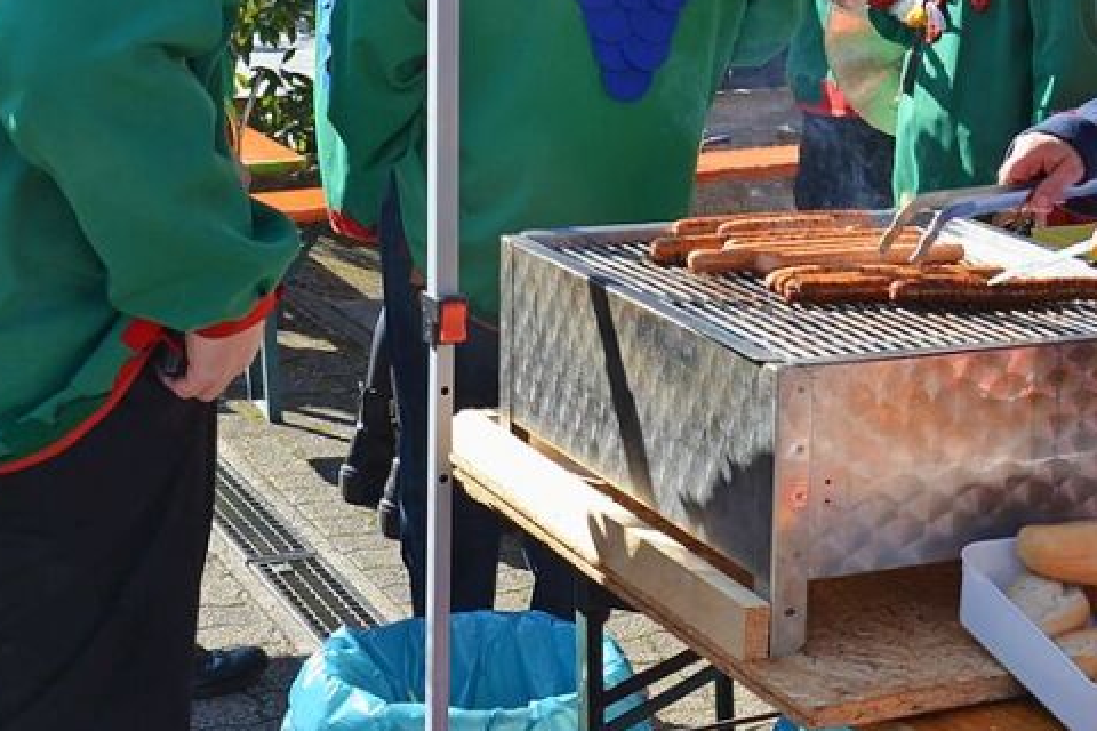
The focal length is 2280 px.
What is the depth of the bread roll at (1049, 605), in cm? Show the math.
Edge pixels: (1021, 574), (1082, 628)
True size ≈ 7.7 cm
Size in pixels = √((1082 − 1021)² + (628 − 574)²) = 81 px
Distance from the camera = focal length × true size / size in pixels = 2280 × 7.7 / 81 = 216.7 cm
